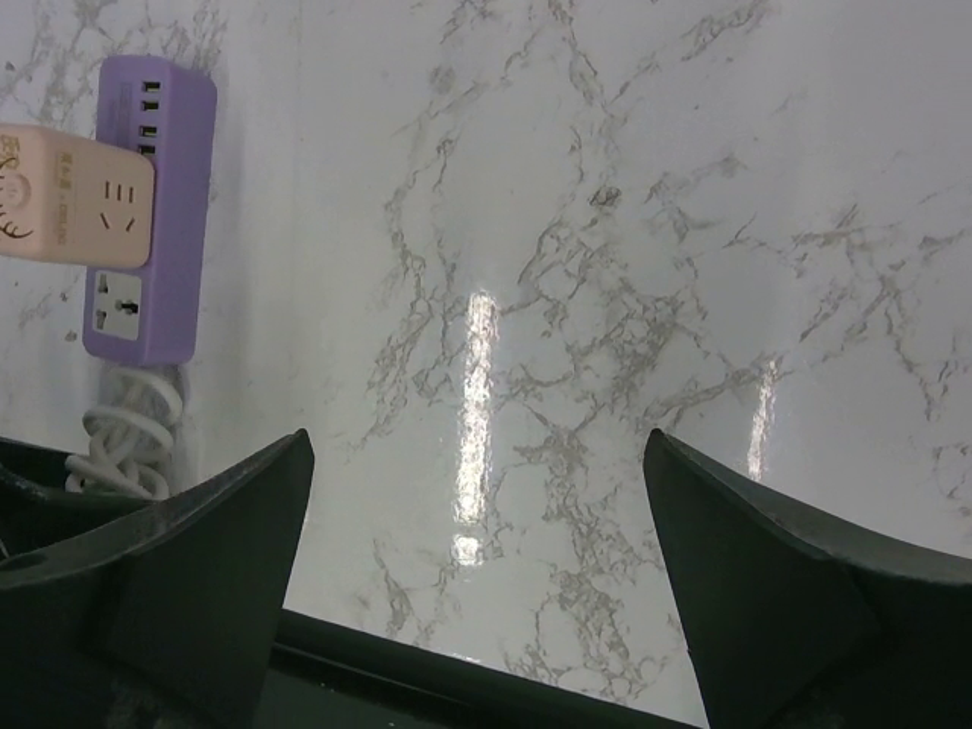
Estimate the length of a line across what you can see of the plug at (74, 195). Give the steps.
Physical size: about 5.5 cm
Edges: (70, 264), (79, 136)
Size in the image = sqrt((79 - 70)^2 + (264 - 136)^2) = 128 px
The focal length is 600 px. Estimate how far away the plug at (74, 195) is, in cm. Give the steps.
Depth = focal length * physical size / size in the image = 600 * 5.5 / 128 = 25.8 cm
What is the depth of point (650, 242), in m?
0.249
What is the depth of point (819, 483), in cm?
23.5
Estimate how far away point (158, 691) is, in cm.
8.0
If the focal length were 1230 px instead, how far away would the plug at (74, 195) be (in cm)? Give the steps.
Depth = focal length * physical size / size in the image = 1230 * 5.5 / 128 = 52.9 cm
